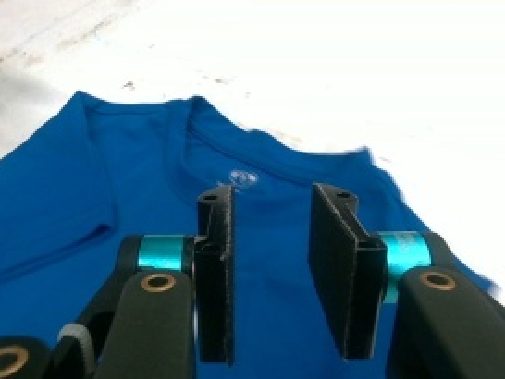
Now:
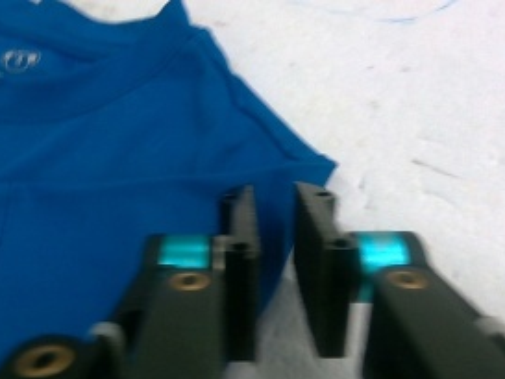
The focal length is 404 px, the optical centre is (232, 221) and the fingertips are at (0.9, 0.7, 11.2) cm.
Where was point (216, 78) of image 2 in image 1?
[396, 208]
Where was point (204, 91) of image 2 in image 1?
[387, 217]
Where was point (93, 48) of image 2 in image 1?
[294, 173]
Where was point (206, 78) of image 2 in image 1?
[389, 208]
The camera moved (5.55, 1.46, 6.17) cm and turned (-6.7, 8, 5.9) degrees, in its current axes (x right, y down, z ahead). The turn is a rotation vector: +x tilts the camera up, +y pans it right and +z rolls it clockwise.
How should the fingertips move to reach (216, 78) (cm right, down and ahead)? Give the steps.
In image 1: (396, 208)
Lens distortion: small
Corrected for the turn = (396, 208) rotated by (6.7, -8, -5.9) degrees = (331, 148)
Disparity in x = 331 - 216 = 115 px
Pixels from centre = 331 - 232 = 99 px
Depth = (focal length · move right - pixels from centre · move ahead) / disparity = (404 · 5.55 - 99 · 6.17) / 115 = (2242.2 - 610.83) / 115 = 1631.37 / 115 = 14.2 cm
Right of the camera = (x - centre x) · depth / focal length = (216 - 232) · 14.2 / 404 = -0.6 cm
Down from the camera = (y - centre y) · depth / focal length = (78 - 221) · 14.2 / 404 = -5.0 cm
Offset = (right, down, depth) - fingertips = (-0.6, -5.0, 14.2) - (0.9, 0.7, 11.2) = (-1.5, -5.7, 3.0) cm
Between the fingers? no
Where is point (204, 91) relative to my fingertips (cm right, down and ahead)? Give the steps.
In image 1: (387, 217)
Lens distortion: small
Corrected for the turn = (387, 217) rotated by (6.7, -8, -5.9) degrees = (323, 158)
Disparity in x = 323 - 204 = 119 px
Pixels from centre = 323 - 232 = 91 px
Depth = (focal length · move right - pixels from centre · move ahead) / disparity = (404 · 5.55 - 91 · 6.17) / 119 = (2242.2 - 561.47) / 119 = 1680.73 / 119 = 14.1 cm
Right of the camera = (x - centre x) · depth / focal length = (204 - 232) · 14.1 / 404 = -1.0 cm
Down from the camera = (y - centre y) · depth / focal length = (91 - 221) · 14.1 / 404 = -4.5 cm
Offset = (right, down, depth) - fingertips = (-1.0, -4.5, 14.1) - (0.9, 0.7, 11.2) = (-1.9, -5.2, 2.9) cm
Between the fingers? no
